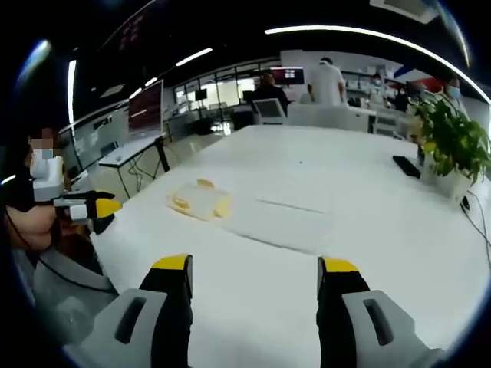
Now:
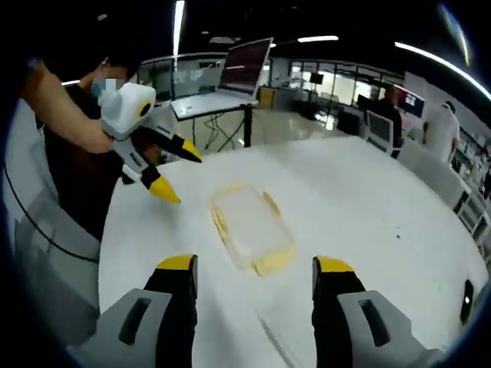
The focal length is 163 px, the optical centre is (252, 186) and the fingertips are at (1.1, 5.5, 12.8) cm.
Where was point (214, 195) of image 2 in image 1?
[167, 199]
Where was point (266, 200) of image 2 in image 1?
[201, 184]
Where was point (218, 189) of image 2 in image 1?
[167, 195]
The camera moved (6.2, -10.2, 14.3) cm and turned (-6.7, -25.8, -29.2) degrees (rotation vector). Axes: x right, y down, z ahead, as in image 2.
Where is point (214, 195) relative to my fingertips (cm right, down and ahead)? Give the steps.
Match in image 1: (167, 199)
Lens distortion: too large to triangulate
Depth by eye: about 33.7 cm
Right of the camera = (x - centre x) * depth / focal length = (214 - 252) * 33.7 / 163 = -7.9 cm
Down from the camera = (y - centre y) * depth / focal length = (195 - 186) * 33.7 / 163 = 1.9 cm
From the fingertips = (right, down, depth) - fingertips = (-7.9, 1.9, 33.7) - (1.1, 5.5, 12.8) = (-9.0, -3.6, 20.9) cm
Between the fingers? no
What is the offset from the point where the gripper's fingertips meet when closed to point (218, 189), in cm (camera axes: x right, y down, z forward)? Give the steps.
Match in image 1: (167, 195)
Lens distortion: too large to triangulate
Depth by eye: about 35.4 cm
Right of the camera = (x - centre x) * depth / focal length = (218 - 252) * 35.4 / 163 = -7.4 cm
Down from the camera = (y - centre y) * depth / focal length = (189 - 186) * 35.4 / 163 = 0.7 cm
From the fingertips = (right, down, depth) - fingertips = (-7.4, 0.7, 35.4) - (1.1, 5.5, 12.8) = (-8.5, -4.8, 22.6) cm
Between the fingers? no
